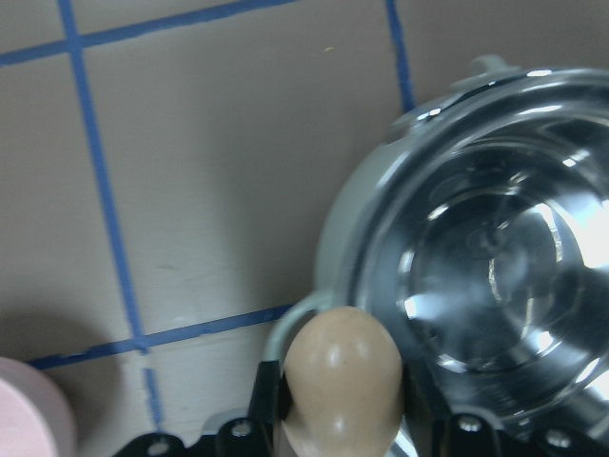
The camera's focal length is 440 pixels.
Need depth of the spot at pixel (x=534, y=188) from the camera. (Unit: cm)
30.0 centimetres
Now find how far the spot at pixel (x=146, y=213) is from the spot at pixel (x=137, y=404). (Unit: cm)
15.3 centimetres
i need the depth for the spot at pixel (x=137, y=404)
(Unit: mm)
353 millimetres
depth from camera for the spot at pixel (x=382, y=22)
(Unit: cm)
33.6 centimetres
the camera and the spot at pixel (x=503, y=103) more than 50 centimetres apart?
no
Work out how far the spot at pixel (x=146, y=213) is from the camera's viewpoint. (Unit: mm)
344 millimetres
